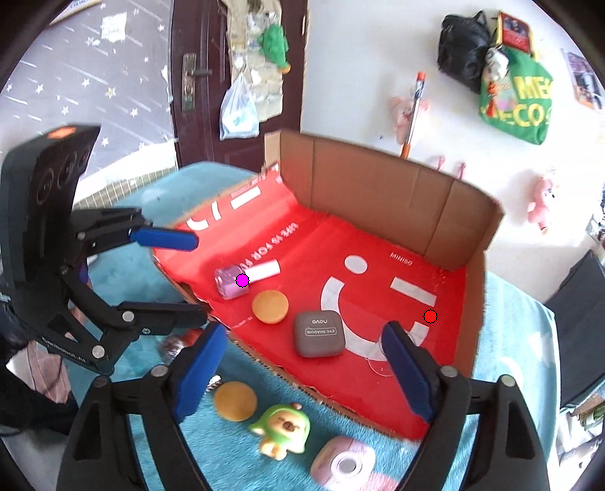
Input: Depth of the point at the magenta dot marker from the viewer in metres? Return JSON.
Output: {"result_m": 0.253}
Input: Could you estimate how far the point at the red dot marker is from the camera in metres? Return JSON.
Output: {"result_m": 0.248}
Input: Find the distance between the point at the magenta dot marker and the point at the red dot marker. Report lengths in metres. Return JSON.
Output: {"result_m": 0.229}
